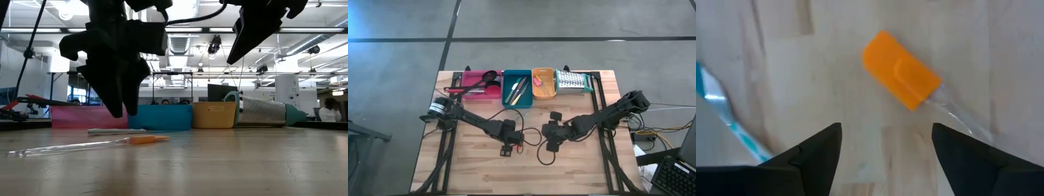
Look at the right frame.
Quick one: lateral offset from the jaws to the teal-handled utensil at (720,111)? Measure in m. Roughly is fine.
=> 0.14m left
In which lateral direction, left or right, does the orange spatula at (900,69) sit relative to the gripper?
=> right
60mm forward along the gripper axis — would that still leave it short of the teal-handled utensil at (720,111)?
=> no
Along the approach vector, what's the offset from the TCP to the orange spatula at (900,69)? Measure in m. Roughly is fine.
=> ~0.03m
